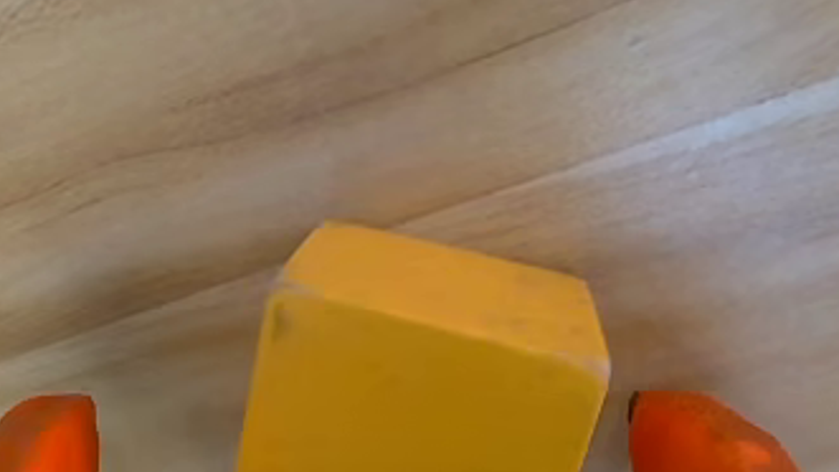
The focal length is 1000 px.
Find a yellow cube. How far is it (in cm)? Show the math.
Position in the image: (429, 381)
Edges: (255, 381), (579, 465)
Size in pixels = √((579 - 255)² + (465 - 381)²) = 335 px
Real size ≈ 3.9 cm
Distance = focal length × real size / size in pixels = 1000 × 3.9 / 335 = 11.6 cm
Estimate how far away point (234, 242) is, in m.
0.153
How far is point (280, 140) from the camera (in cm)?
14.6
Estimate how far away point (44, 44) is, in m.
0.146
